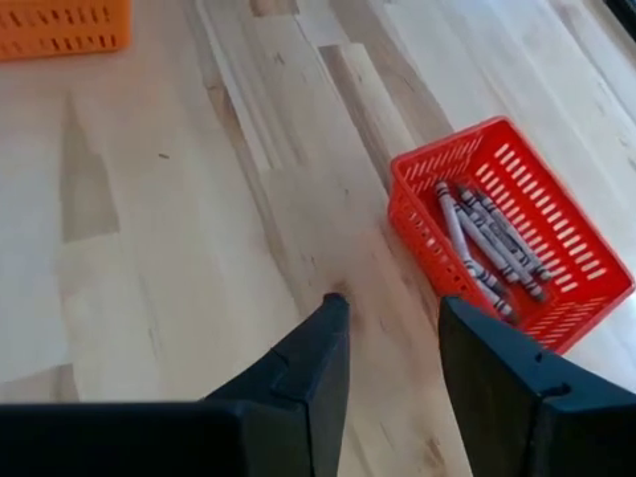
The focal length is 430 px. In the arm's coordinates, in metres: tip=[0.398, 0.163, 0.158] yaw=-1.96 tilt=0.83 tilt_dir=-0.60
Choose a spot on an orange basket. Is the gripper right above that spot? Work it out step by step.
Orange basket: pixel (5, 28)
Spot straight below the gripper: (315, 389)
Offset right in the picture ≈ -0.210 m
Offset up in the picture ≈ 0.203 m
Picture right, in the arm's axes = (cos(yaw), sin(yaw)) = (cos(-1.96), sin(-1.96)) = (-0.379, -0.925)
Picture up, in the arm's axes = (-sin(yaw), cos(yaw)) = (0.925, -0.379)
Move = offset right * picture right + offset up * picture up = -0.210 * (-0.379, -0.925) + 0.203 * (0.925, -0.379) = (0.267, 0.117) m
Target = tip + move = (0.398, 0.163) + (0.267, 0.117) = (0.665, 0.280) m
Distance to move = sqrt(0.267^2 + 0.117^2) = 0.292 m
Lined up (within 0.02 m)? 0.292 >= 0.02, so no
